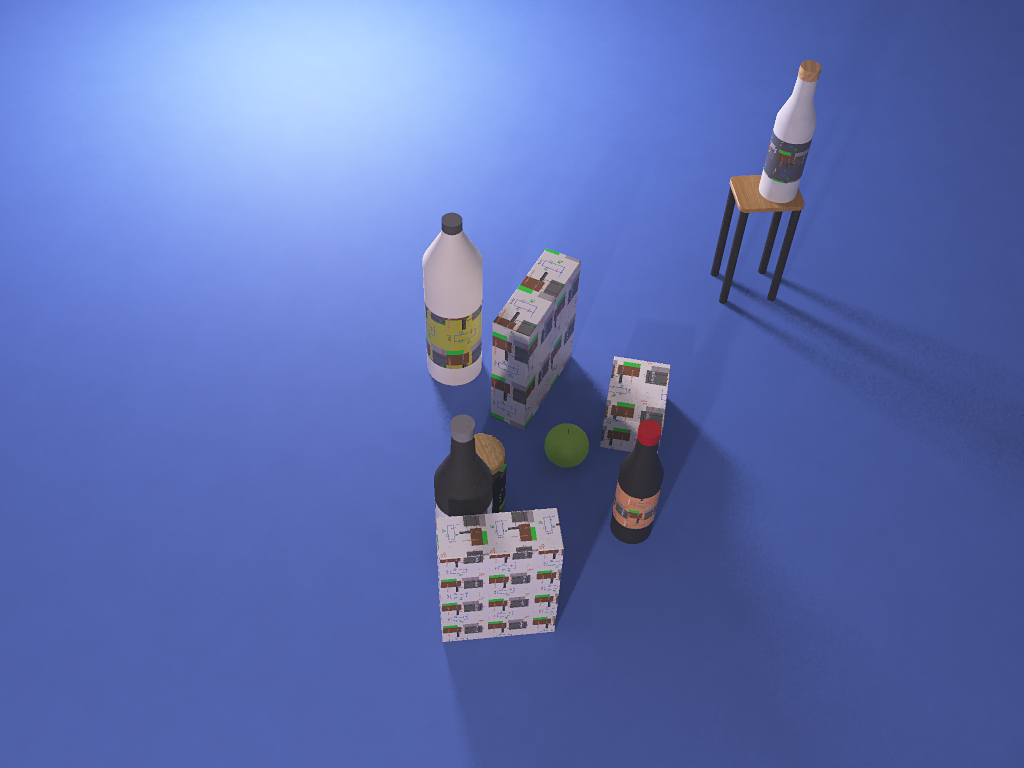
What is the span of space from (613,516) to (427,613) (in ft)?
0.968

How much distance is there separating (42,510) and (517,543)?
73.2 centimetres

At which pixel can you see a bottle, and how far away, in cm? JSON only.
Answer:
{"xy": [638, 487], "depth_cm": 149.7}

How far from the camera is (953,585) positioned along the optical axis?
1.574 m

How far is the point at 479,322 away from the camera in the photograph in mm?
1710

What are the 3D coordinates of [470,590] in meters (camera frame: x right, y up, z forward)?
(-0.052, -0.258, 1.399)

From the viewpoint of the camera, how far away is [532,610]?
1.458m

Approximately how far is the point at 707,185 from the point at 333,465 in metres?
0.923

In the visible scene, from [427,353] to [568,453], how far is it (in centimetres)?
29.4

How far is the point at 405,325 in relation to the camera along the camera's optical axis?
6.123ft

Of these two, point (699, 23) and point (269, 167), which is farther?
point (699, 23)

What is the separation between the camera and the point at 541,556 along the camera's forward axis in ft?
4.451

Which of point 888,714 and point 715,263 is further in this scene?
point 715,263

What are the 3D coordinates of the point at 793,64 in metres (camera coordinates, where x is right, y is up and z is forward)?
(0.600, 0.681, 2.385)

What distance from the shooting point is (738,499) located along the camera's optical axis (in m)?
1.658

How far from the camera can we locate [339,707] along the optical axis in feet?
4.703

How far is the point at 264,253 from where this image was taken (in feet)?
6.458

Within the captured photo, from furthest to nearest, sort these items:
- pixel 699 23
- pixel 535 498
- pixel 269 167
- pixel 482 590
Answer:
pixel 699 23
pixel 269 167
pixel 535 498
pixel 482 590
